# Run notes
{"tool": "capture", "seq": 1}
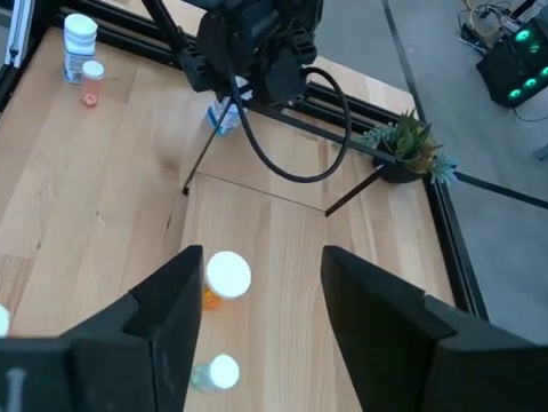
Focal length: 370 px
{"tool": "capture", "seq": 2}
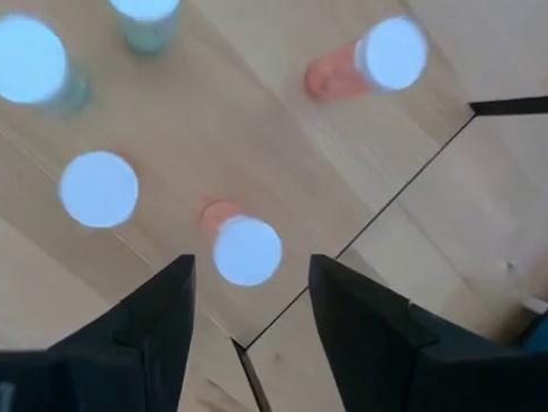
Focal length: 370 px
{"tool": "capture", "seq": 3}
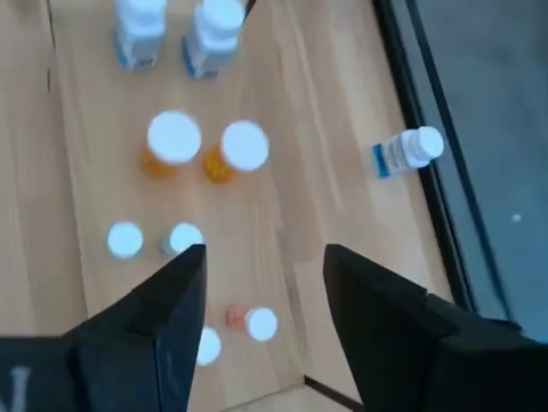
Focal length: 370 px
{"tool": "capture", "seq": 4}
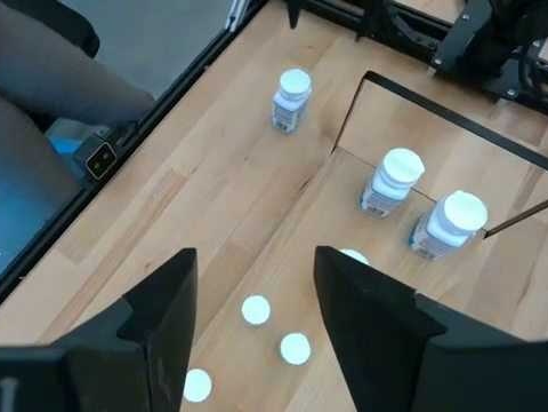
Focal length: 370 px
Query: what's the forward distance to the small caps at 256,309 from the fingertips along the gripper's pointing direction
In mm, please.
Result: 192 millimetres
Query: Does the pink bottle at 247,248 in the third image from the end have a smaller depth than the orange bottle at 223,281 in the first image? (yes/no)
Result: Yes
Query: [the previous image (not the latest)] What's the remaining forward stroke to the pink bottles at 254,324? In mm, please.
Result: 157 millimetres
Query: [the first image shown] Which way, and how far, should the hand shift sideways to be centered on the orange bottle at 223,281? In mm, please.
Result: 10 millimetres left
